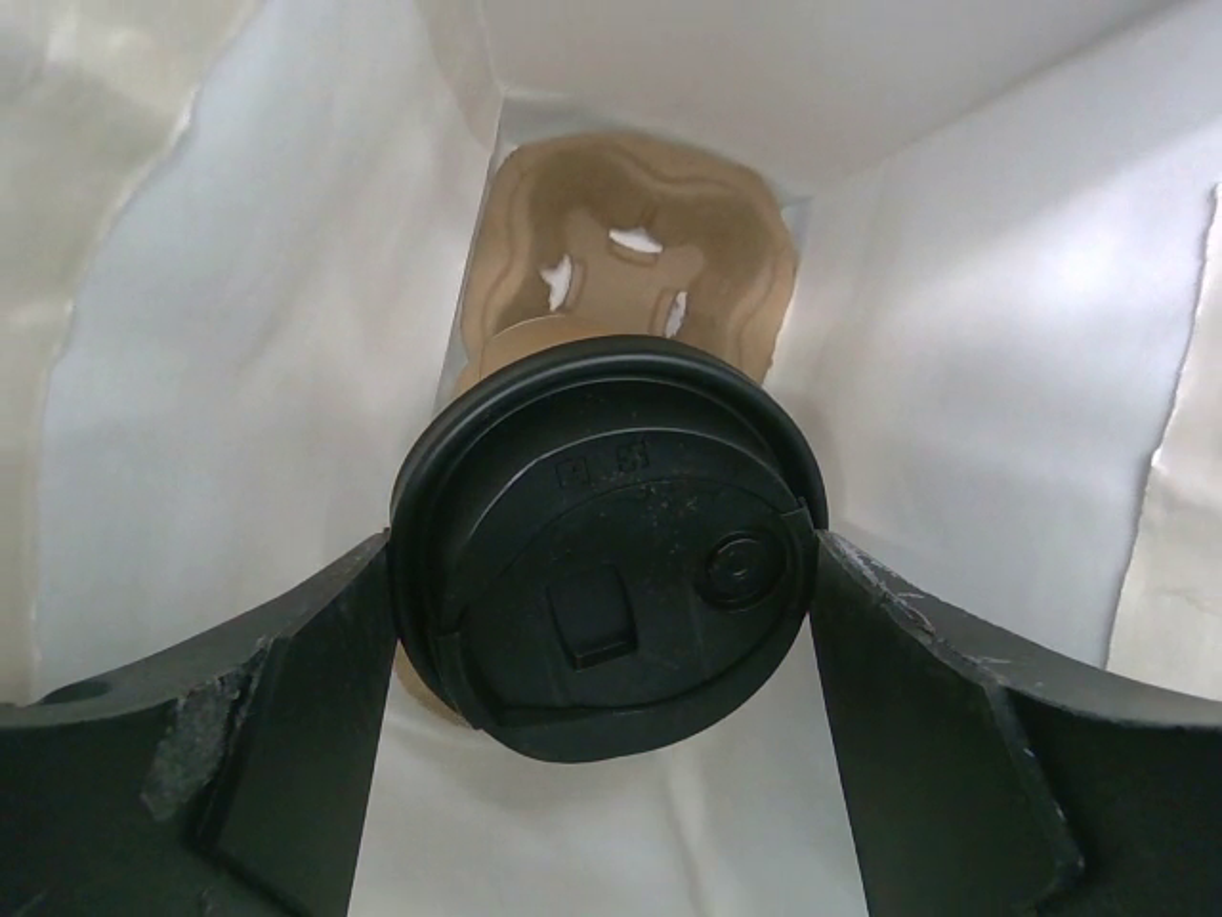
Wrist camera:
The true width of the lidded takeout coffee is 8.2 centimetres.
Relative to the camera, the lidded takeout coffee sits at a depth of 12.5 centimetres.
